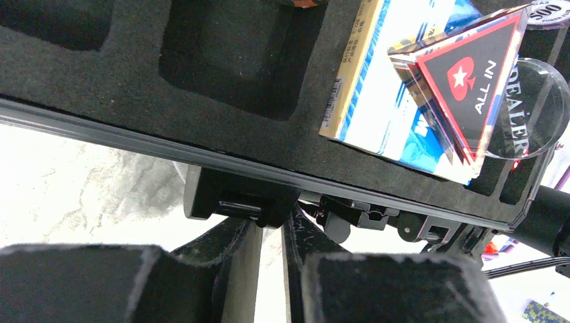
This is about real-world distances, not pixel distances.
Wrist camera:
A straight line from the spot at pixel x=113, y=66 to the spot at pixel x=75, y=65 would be 0.7 centimeters long.
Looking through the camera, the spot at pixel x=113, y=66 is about 6.8 centimeters away.
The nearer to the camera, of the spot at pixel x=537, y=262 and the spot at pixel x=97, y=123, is the spot at pixel x=97, y=123.
